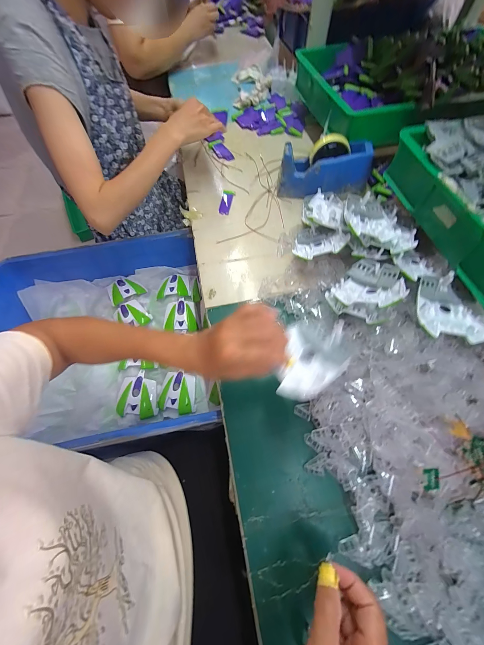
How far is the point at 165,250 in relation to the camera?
66.8 cm

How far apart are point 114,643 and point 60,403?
0.440 meters

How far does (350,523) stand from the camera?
320 mm

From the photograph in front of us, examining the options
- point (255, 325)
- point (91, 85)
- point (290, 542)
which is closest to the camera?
point (255, 325)

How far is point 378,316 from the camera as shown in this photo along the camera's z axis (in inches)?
14.93

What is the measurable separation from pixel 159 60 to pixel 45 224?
4.665ft

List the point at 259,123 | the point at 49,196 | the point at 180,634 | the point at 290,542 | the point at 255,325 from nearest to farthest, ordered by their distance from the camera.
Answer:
the point at 255,325
the point at 290,542
the point at 180,634
the point at 259,123
the point at 49,196

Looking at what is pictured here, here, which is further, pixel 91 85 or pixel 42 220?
pixel 42 220

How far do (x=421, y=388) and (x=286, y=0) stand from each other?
106.8 centimetres

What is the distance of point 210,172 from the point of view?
0.639m

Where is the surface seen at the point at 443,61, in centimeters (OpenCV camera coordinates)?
(46.9, -60.8, 57.2)

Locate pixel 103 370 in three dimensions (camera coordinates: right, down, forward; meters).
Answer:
(-0.337, 0.118, 0.595)

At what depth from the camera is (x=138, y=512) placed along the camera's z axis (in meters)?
0.360

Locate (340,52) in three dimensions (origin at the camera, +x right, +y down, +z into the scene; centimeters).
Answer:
(26.8, -73.2, 66.5)

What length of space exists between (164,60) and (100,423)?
1196 millimetres

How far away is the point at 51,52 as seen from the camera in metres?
0.386

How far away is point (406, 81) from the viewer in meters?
0.574

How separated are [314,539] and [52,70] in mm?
791

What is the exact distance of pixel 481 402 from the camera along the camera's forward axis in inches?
12.67

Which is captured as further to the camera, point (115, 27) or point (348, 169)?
point (115, 27)

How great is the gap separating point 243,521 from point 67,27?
0.827 metres

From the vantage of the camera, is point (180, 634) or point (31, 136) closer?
point (180, 634)

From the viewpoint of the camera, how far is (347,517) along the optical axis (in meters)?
0.323
